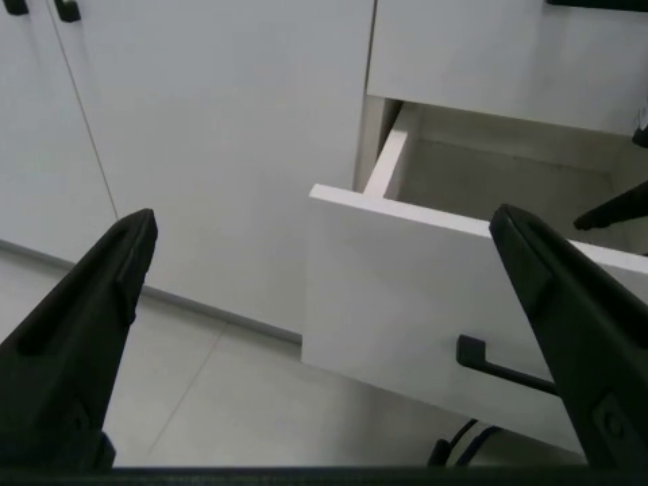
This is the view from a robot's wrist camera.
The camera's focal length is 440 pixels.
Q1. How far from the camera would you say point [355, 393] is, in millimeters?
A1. Point [355, 393] sits about 716 mm away.

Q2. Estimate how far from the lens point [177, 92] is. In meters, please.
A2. It's roughly 0.51 m from the lens.

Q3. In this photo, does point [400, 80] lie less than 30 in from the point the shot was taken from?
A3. Yes

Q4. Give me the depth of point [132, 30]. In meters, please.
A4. Point [132, 30] sits about 0.48 m away.

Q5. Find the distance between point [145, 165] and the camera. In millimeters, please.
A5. That's 591 mm.

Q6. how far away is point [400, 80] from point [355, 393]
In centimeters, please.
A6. About 49 cm, straight-line.

